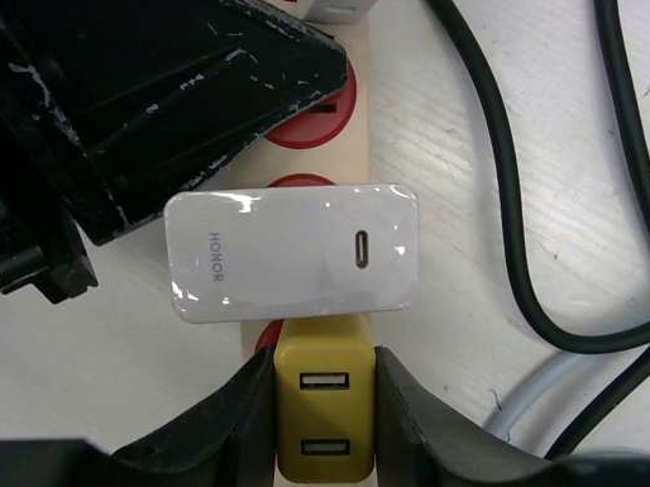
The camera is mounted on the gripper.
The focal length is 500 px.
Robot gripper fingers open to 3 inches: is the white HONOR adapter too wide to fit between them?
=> no
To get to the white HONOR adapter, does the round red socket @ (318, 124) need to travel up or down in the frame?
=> down
